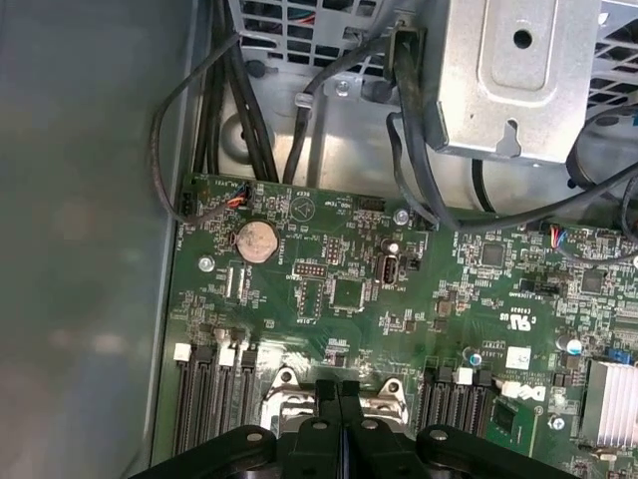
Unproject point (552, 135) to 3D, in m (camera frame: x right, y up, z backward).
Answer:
(0.074, 0.034, -0.122)

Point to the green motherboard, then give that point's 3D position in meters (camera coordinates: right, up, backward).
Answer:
(338, 288), at (0.011, -0.023, -0.202)

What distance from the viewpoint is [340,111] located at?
213 mm

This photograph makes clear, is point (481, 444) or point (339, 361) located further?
point (339, 361)

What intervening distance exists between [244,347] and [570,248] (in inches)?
7.06

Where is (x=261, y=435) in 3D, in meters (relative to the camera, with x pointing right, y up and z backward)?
(-0.015, -0.052, -0.107)

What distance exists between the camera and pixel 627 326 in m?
0.214

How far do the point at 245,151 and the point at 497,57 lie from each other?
0.427 ft

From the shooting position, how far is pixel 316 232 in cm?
20.1

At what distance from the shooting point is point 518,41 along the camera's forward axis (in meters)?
0.121

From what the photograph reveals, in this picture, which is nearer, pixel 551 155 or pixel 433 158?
pixel 551 155

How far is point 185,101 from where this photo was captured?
0.186 metres

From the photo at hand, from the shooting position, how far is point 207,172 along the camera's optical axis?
20.8cm

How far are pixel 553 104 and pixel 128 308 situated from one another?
16.4 cm

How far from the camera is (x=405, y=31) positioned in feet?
0.453

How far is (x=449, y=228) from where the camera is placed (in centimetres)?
18.5

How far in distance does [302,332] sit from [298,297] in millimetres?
18

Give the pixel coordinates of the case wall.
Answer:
(80, 249)

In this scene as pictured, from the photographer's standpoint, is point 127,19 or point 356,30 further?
point 356,30
